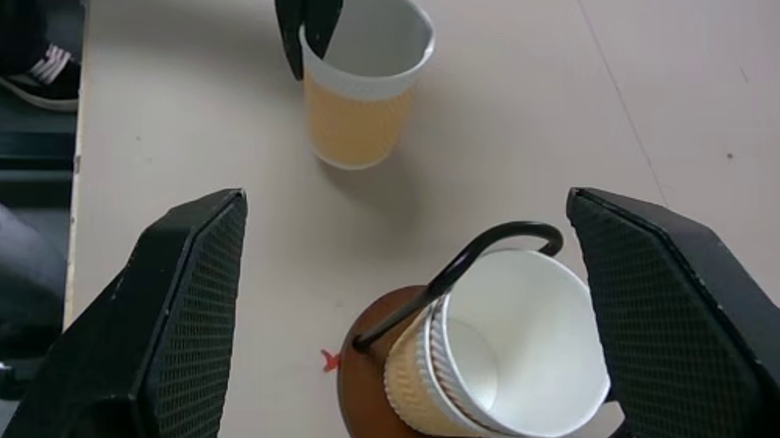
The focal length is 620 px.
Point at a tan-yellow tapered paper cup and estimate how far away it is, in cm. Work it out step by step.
Location: (365, 94)
Edges: (303, 56), (412, 98)
Size in the image = √((412 - 303)² + (98 - 56)²) = 117 px
Actual size ≈ 6.3 cm
Depth = focal length × actual size / size in the image = 620 × 6.3 / 117 = 33.4 cm
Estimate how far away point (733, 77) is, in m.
0.55
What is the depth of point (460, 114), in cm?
44.0
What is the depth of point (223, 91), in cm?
40.1
